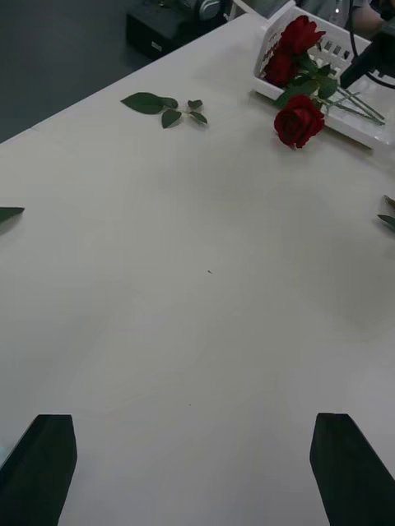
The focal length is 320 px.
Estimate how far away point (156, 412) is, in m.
0.322
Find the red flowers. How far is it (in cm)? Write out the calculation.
Location: (297, 119)
Endpoints: (284, 107), (311, 137)
Apparent size = √((311 − 284)² + (137 − 107)²) = 40 px
Actual size ≈ 7.5 cm
Distance = focal length × actual size ÷ apparent size = 320 × 7.5 ÷ 40 = 60.0 cm
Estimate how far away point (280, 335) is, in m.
0.401
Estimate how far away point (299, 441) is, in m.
0.338
